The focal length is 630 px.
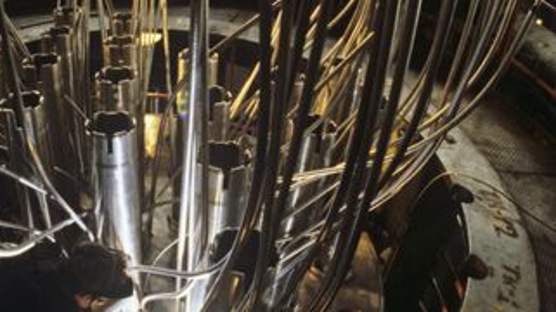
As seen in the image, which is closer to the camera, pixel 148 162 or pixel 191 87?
pixel 191 87

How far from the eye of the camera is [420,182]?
4761 millimetres

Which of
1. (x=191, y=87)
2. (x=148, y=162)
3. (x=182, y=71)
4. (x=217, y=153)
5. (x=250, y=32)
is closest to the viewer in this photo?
(x=191, y=87)

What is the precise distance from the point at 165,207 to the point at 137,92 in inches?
38.9

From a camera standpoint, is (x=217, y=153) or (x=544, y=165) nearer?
(x=217, y=153)

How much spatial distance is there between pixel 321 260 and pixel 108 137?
68.0 inches

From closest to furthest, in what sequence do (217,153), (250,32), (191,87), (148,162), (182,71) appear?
(191,87), (217,153), (182,71), (148,162), (250,32)

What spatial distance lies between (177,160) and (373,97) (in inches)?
92.8

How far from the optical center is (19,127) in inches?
87.5

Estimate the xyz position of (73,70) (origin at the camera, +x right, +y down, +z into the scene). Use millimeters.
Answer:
(-1290, -545, 3932)

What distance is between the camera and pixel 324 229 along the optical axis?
2.13 meters

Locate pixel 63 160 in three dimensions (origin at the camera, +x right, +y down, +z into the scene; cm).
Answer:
(-135, 2, 386)

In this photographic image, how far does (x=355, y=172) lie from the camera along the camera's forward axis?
181 cm

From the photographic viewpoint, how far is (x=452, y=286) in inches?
170

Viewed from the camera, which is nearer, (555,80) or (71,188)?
(71,188)

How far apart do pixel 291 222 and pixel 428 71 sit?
5.95ft

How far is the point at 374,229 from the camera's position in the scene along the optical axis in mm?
5246

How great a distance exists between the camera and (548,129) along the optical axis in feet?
17.0

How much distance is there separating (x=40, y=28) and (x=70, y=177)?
8.71 feet

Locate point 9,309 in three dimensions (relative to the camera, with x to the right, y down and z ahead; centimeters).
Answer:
(-106, 61, 237)

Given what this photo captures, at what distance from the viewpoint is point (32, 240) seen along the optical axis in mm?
2353

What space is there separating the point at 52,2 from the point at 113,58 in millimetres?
3324

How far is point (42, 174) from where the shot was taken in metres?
2.53
